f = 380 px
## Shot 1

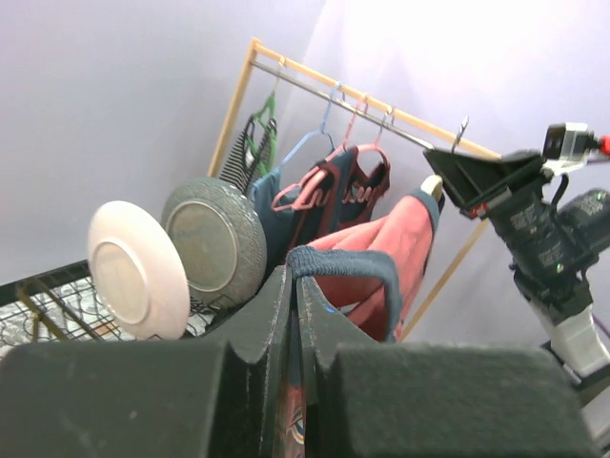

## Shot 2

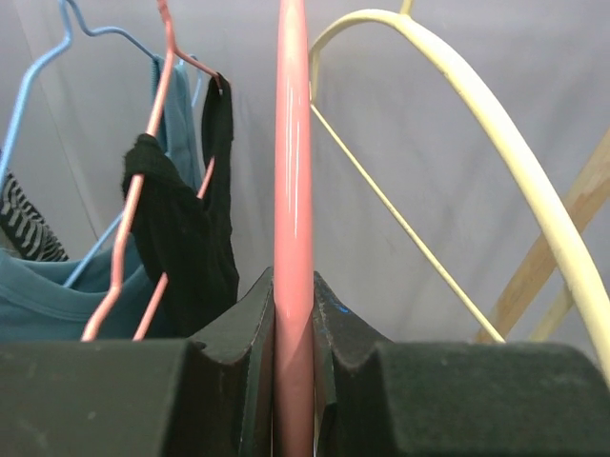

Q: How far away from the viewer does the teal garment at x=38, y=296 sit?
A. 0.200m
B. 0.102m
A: A
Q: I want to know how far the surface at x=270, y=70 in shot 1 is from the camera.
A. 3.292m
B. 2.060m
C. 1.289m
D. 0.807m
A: D
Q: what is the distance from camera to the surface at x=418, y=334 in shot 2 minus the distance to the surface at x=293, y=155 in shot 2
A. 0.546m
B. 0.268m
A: A
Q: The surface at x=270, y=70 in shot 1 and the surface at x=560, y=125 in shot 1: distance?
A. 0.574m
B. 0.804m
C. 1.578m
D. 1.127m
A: A
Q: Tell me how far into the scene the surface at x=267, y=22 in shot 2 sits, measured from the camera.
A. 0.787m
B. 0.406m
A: B
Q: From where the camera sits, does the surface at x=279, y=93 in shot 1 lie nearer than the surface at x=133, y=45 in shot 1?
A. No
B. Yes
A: A
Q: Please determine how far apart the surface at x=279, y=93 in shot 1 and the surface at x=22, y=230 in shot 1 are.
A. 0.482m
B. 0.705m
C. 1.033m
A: B
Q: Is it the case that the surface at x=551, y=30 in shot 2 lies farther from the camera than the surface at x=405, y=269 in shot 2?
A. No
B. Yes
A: A
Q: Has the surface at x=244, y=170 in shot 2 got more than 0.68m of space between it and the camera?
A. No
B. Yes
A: A
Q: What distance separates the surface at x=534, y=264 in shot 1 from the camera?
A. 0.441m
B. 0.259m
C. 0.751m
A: A
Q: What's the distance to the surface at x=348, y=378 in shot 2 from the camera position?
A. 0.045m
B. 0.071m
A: A
